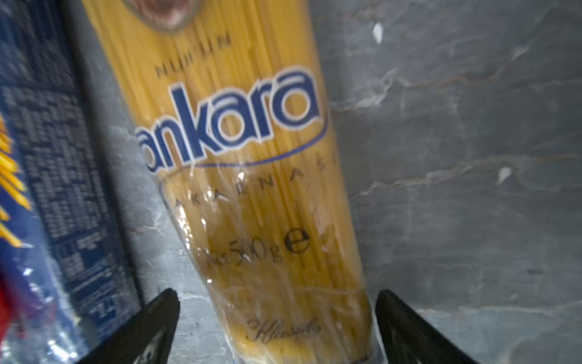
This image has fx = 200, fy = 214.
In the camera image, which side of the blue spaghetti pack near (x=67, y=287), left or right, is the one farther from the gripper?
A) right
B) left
B
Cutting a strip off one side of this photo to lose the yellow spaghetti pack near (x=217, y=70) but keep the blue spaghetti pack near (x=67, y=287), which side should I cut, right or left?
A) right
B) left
A
